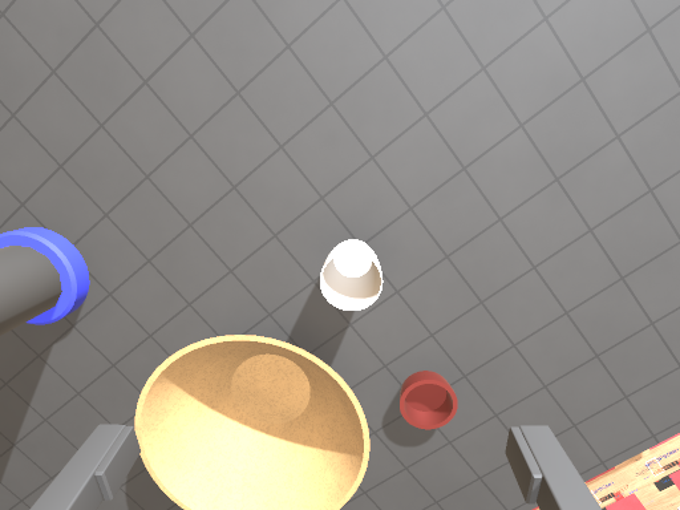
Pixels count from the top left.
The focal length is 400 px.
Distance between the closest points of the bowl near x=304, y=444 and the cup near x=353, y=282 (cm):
4.0
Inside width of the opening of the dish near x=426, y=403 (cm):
4.5
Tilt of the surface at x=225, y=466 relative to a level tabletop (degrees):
54
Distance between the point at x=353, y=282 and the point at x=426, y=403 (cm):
14.7
